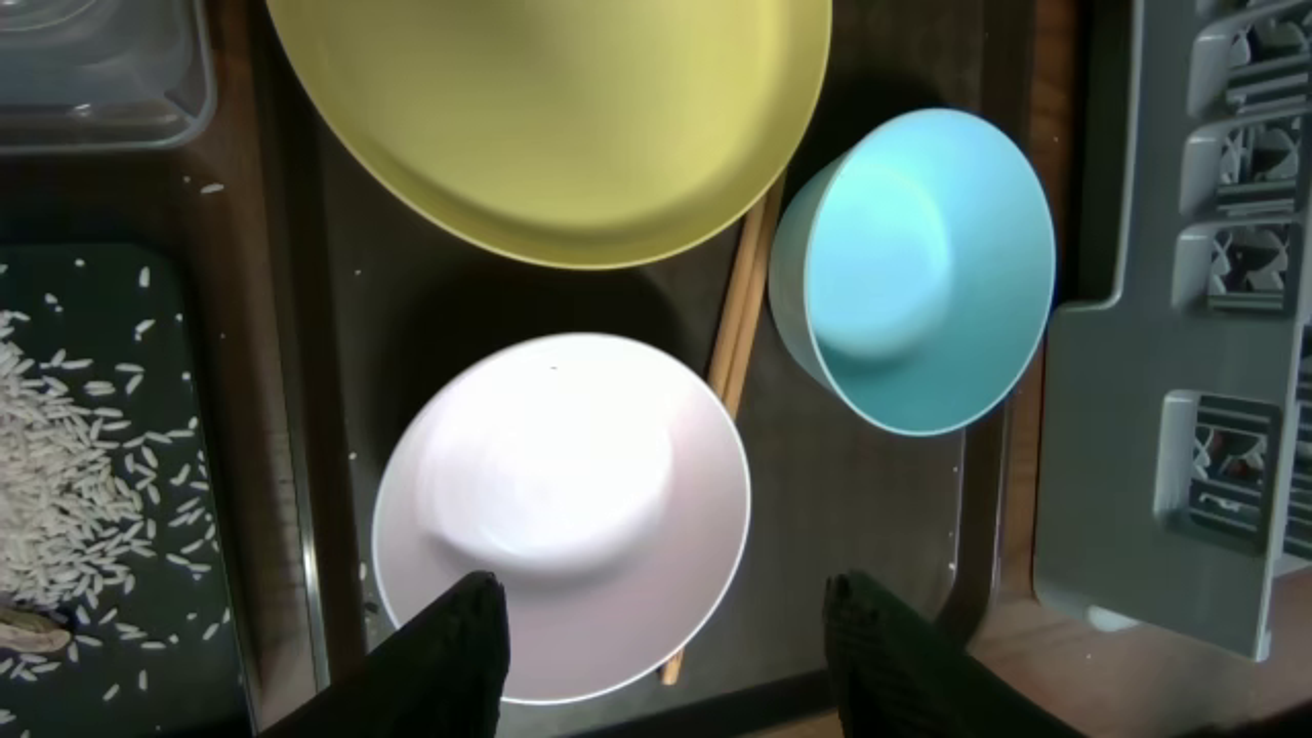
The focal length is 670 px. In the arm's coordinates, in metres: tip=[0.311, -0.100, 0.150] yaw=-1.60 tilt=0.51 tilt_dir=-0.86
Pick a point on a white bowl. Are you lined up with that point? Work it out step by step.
White bowl: pixel (566, 484)
Spot straight below the gripper: (494, 417)
Gap right in the picture: about 0.026 m
Gap up in the picture: about -0.027 m
Picture right, in the arm's axes = (cos(yaw), sin(yaw)) = (cos(-1.60), sin(-1.60)) = (-0.029, -1.000)
Picture up, in the arm's axes = (-sin(yaw), cos(yaw)) = (1.000, -0.029)
Move = gap right * picture right + gap up * picture up = 0.026 * (-0.029, -1.000) + (-0.027) * (1.000, -0.029) = (-0.028, -0.025) m
Target = tip + move = (0.311, -0.100) + (-0.028, -0.025) = (0.283, -0.125) m
Length of the move = sqrt((-0.028)^2 + (-0.025)^2) = 0.038 m
Lined up (within 0.02 m)? 0.038 >= 0.02, so no
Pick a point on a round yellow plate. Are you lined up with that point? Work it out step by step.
Round yellow plate: pixel (581, 126)
Spot straight below the gripper: (494, 417)
Gap right in the picture: about 0.032 m
Gap up in the picture: about 0.102 m
Picture right, in the arm's axes = (cos(yaw), sin(yaw)) = (cos(-1.60), sin(-1.60)) = (-0.029, -1.000)
Picture up, in the arm's axes = (-sin(yaw), cos(yaw)) = (1.000, -0.029)
Move = gap right * picture right + gap up * picture up = 0.032 * (-0.029, -1.000) + 0.102 * (1.000, -0.029) = (0.101, -0.035) m
Target = tip + move = (0.311, -0.100) + (0.101, -0.035) = (0.412, -0.135) m
Length of the move = sqrt(0.101^2 + (-0.035)^2) = 0.107 m
Lined up (within 0.02 m)? 0.107 >= 0.02, so no
